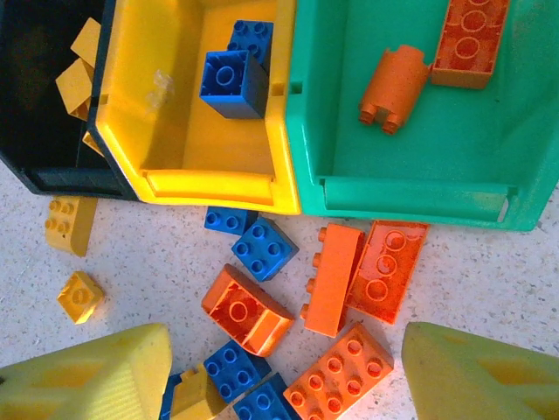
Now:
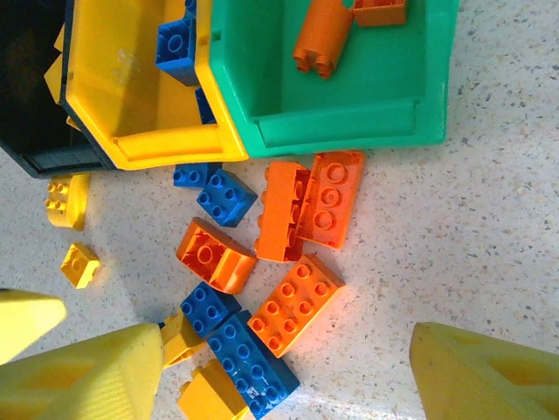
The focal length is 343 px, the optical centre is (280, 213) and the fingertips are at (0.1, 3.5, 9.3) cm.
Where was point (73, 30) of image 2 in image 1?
[111, 46]
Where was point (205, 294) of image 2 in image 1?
[236, 356]
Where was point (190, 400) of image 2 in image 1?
out of view
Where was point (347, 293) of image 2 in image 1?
[394, 369]
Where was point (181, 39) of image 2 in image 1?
[232, 73]
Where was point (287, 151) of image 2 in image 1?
[349, 215]
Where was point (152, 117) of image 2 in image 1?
[181, 145]
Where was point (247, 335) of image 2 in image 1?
[282, 407]
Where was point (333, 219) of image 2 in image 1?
[388, 290]
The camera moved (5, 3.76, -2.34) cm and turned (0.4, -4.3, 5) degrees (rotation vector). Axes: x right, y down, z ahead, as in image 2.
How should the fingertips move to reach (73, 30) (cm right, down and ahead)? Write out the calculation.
Same point in image 1: (111, 46)
Lens distortion: small
With the camera's turn undone = (111, 46) rotated by (-0.4, 4.3, -5) degrees = (129, 68)
Disparity in x = 129 − 73 = 56 px
Pixels from centre = 129 − 280 = -151 px
Depth = (focal length × move right − pixels from centre × move ahead) / disparity = (343 × 5 − (-151) × (-2.34)) / 56 = (1715 − 353.34) / 56 = 1361.66 / 56 = 24.3 cm
Right of the camera ≈ -14.9 cm
Down from the camera ≈ -13.2 cm
From the fingertips = (right, down, depth) − fingertips = (-14.9, -13.2, 24.3) − (0.1, 3.5, 9.3) = (-15.0, -16.7, 15.0) cm
Would the fingertips close on that exact spot? no
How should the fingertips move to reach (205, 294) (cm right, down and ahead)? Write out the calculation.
Same point in image 1: (236, 356)
Lens distortion: small
With the camera's turn undone = (236, 356) rotated by (-0.4, 4.3, -5) degrees = (275, 360)
Disparity in x = 275 − 205 = 70 px
Pixels from centre = 275 − 280 = -5 px
Depth = (focal length × move right − pixels from centre × move ahead) / disparity = (343 × 5 − (-5) × (-2.34)) / 70 = (1715 − 11.7) / 70 = 1703.3 / 70 = 24.3 cm
Right of the camera = (x − centre x) × depth / focal length = (205 − 280) × 24.3 / 343 = -5.3 cm
Down from the camera = (y − centre y) × depth / focal length = (294 − 213) × 24.3 / 343 = 5.7 cm
From the fingertips = (right, down, depth) − fingertips = (-5.3, 5.7, 24.3) − (0.1, 3.5, 9.3) = (-5.4, 2.2, 15.0) cm
Would the fingertips close on that exact spot? no
